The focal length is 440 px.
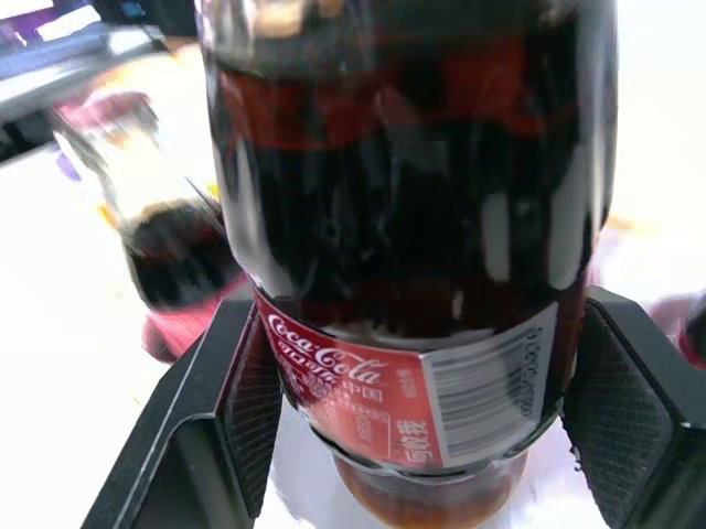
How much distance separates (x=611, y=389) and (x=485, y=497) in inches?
1.40

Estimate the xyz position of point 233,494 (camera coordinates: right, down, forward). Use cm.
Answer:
(-1.7, 3.4, 6.3)

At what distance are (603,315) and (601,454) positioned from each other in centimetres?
2.2

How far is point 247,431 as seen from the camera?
0.064m

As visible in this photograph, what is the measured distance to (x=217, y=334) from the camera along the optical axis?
7.0 centimetres

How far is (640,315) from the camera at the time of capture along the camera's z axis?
0.224 feet

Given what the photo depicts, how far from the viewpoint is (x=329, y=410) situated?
0.064 m

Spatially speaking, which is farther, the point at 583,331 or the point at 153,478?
the point at 583,331

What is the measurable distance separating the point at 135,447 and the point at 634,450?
0.068m

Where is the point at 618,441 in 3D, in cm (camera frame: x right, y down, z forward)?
(4.0, 2.7, 6.4)

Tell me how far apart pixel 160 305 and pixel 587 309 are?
147 mm

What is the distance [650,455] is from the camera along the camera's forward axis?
0.192 feet

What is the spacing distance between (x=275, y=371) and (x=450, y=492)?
4.0 cm

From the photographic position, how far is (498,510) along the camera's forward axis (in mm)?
92

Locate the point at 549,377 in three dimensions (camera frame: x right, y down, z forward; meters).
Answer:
(0.030, 0.017, 0.064)

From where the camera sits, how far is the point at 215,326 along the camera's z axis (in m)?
0.071

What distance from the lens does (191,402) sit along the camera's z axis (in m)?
0.058

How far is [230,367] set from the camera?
0.064 meters

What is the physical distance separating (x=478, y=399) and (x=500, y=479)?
3.9cm
